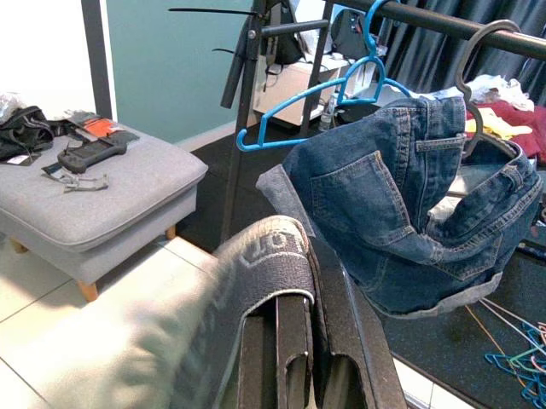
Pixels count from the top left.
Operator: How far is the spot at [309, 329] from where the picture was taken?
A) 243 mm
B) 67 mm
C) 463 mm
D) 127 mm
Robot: B
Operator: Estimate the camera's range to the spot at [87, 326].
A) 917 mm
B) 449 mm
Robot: A
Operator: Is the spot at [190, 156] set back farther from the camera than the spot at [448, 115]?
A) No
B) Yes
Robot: B
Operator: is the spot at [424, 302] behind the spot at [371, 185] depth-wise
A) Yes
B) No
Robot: A
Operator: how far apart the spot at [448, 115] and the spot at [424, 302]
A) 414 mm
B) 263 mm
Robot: B
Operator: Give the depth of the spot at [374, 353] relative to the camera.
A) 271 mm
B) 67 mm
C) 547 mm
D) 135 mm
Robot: B
